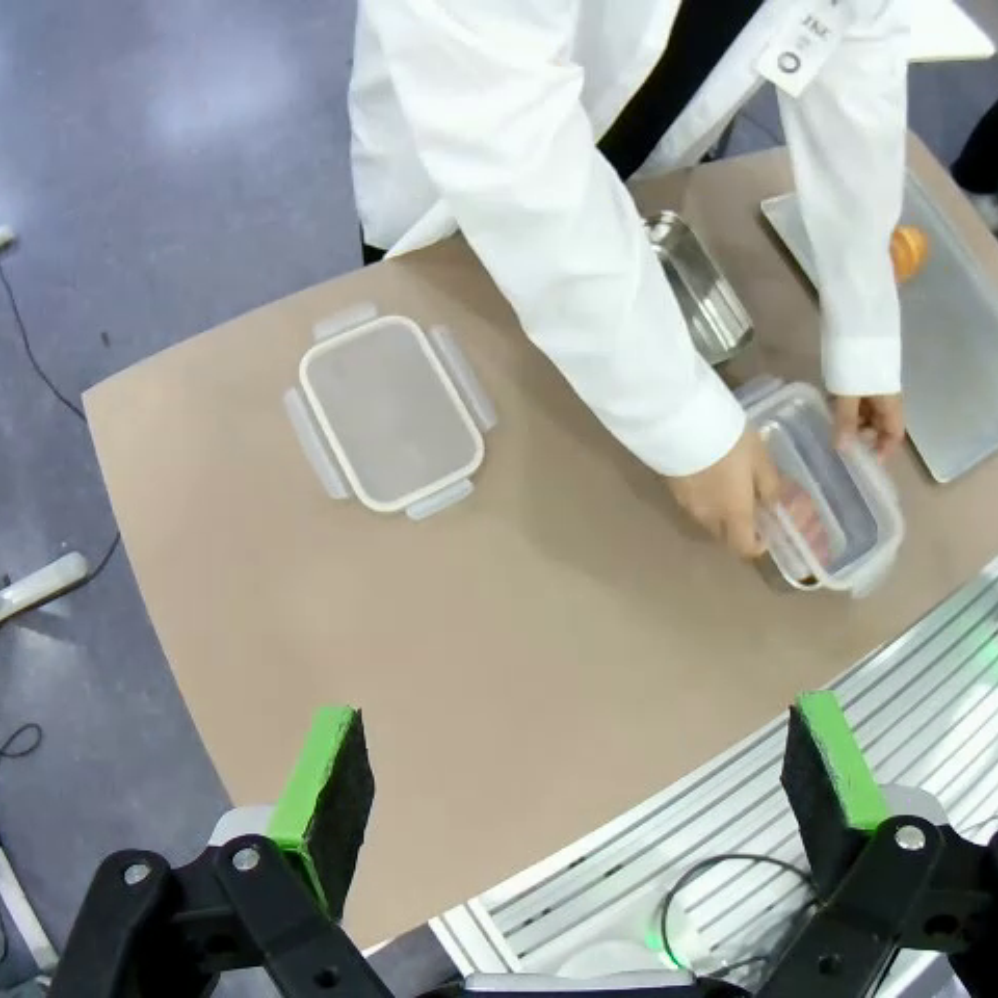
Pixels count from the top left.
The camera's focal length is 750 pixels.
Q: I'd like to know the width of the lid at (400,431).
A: I'd say 13.2 cm.
